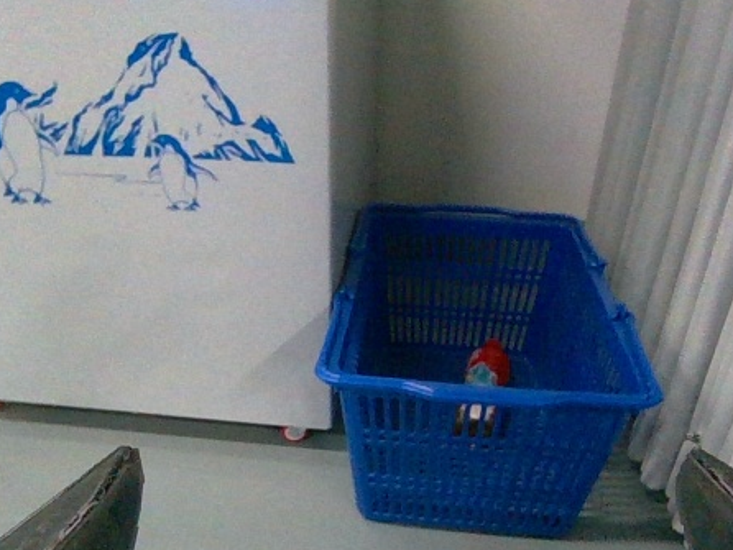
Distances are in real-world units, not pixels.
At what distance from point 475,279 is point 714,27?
0.462 metres

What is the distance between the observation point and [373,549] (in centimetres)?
75.5

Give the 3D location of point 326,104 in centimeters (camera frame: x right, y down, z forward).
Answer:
(-4.0, -16.8, 66.3)

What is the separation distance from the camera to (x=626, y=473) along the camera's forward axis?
865mm

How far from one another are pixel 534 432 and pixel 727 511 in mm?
626

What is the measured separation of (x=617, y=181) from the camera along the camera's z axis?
981 mm

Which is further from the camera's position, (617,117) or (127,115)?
(617,117)

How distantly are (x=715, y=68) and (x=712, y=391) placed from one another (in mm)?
345

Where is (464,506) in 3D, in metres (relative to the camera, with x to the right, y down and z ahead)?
(0.116, 0.276, 0.762)

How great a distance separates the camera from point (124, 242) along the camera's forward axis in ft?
2.455

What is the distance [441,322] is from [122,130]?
1.914 ft

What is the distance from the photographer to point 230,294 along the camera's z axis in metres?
0.774

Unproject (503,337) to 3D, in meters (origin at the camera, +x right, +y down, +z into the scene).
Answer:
(0.223, 0.103, 1.071)

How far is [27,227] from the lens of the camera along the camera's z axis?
74.7 cm

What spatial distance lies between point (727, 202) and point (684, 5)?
0.899 ft

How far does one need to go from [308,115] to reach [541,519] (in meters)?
0.532

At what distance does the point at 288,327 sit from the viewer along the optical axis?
31.19 inches

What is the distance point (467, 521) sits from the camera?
77.4 centimetres

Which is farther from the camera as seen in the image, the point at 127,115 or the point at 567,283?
the point at 567,283

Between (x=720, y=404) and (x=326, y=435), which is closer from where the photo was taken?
(x=720, y=404)

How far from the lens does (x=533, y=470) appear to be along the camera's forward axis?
2.356ft
